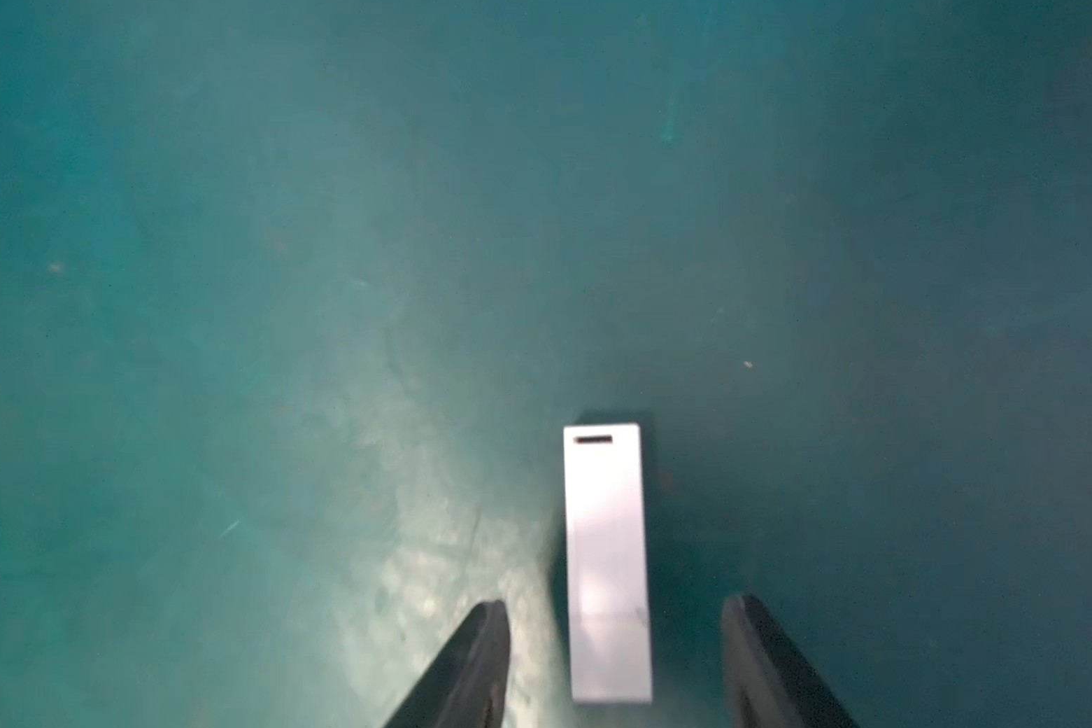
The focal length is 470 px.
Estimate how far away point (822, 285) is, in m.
0.118
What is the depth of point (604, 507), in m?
0.105
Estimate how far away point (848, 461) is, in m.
0.112
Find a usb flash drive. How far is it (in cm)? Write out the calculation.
Location: (607, 550)
Endpoints: (566, 564), (647, 562)
Span in the image = √((647 - 566)² + (564 - 562)²) = 81 px
Real span ≈ 1.8 cm
Distance = focal length · real span / span in the image = 470 · 1.8 / 81 = 10.4 cm
